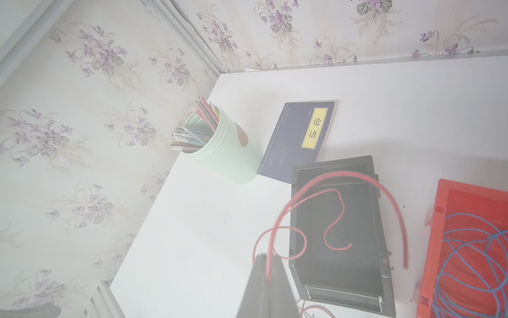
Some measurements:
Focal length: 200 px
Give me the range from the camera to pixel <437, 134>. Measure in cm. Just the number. 30.1
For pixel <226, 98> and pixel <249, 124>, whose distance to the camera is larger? pixel <226, 98>
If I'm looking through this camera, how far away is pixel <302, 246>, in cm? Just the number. 29.6
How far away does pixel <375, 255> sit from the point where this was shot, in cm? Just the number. 28.3
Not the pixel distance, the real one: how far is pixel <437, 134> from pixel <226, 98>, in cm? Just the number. 53.5
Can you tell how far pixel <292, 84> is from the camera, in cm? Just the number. 51.4
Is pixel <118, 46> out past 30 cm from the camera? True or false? True.
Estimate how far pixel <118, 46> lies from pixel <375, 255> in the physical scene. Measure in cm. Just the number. 71.6
